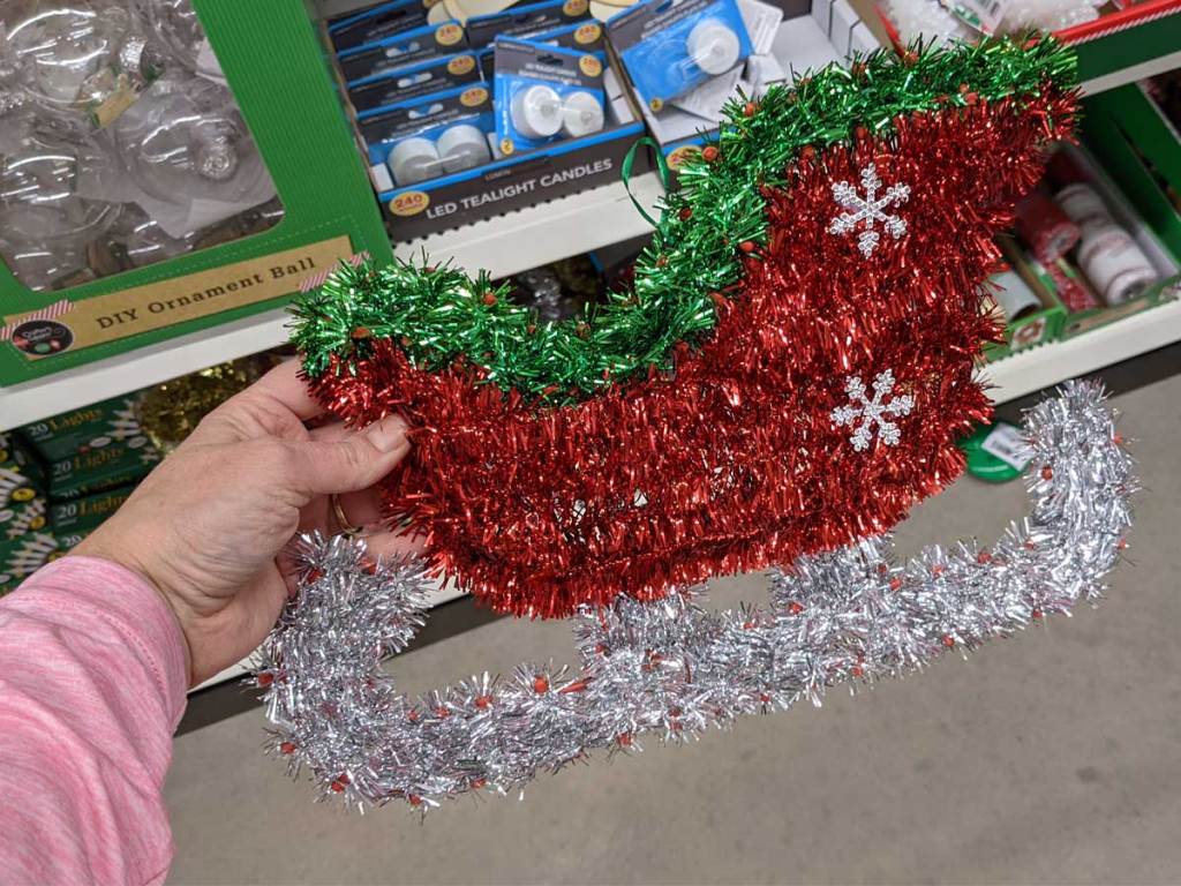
Operator: In this image, which is closer: the packaged christmas tree light box at [88, 429] or the clear plastic ornament ball at [188, 143]?
Robot: clear plastic ornament ball
Operator: What's the distance to the silver glitter snowflake at [869, 209] from the camera position (metres)? Roughly is fine.
Robot: 0.71
Operator: Who's closer to the camera, pixel [351, 27] or pixel [513, 591]?
Robot: pixel [513, 591]
Operator: How far from the camera would you say pixel [1075, 415] is (metres)? Roughly is fine.
Robot: 0.77
Operator: I want to know how far pixel [890, 99] is from the camera. (Unit: metres) Roughly is fine.
Robot: 0.69
